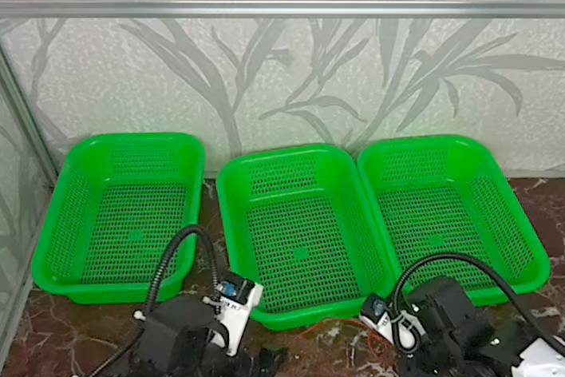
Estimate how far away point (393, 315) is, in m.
0.77
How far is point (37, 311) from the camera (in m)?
1.03
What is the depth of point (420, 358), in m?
0.77
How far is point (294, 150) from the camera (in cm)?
118.9
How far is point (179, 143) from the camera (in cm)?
118.5
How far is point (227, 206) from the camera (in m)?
1.07
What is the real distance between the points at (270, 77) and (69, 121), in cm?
41.5
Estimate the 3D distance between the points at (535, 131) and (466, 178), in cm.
17.8
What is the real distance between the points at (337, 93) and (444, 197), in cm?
30.3
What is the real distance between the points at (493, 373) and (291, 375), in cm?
40.9
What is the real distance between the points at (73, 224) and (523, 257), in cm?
82.9
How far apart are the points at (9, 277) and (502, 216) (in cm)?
93.2
